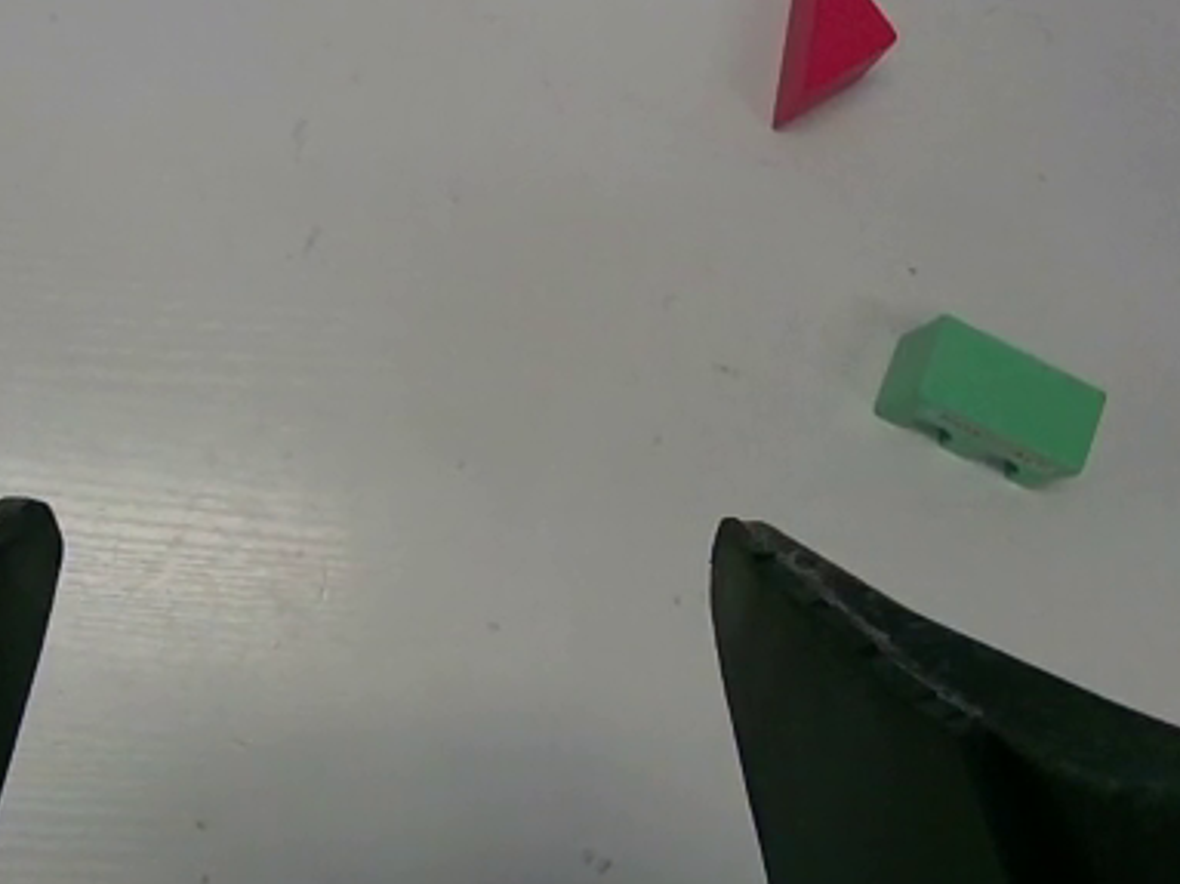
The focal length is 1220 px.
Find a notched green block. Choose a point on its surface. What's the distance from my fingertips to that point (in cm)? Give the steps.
Where the fingertips would meet: at (375, 538), depth ≈ 14.9 cm
Notched green block: at (962, 389), depth ≈ 37.4 cm
Ahead = object depth - fingertip depth = 37.4 - 14.9 = 22.5 cm
Right of the fingertips ≈ 17.3 cm
Down from the fingertips ≈ -2.1 cm
Straight-line distance = √(ahead² + right² + down²) = √(22.5² + 17.3² + (-2.1)²) = 28.5 cm
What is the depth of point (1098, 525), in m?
0.401
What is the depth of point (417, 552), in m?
0.375
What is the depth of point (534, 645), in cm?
37.3
